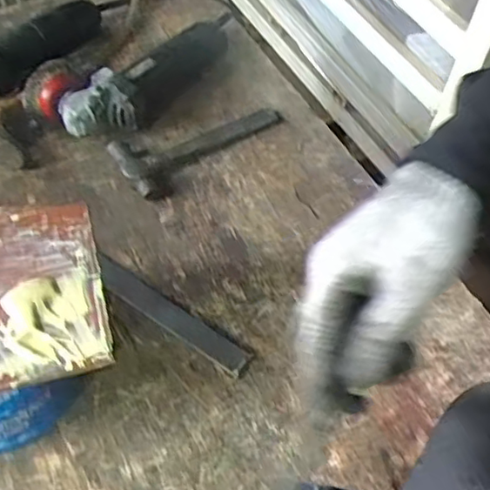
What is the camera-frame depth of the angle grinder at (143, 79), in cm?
89.4
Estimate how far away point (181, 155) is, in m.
0.85
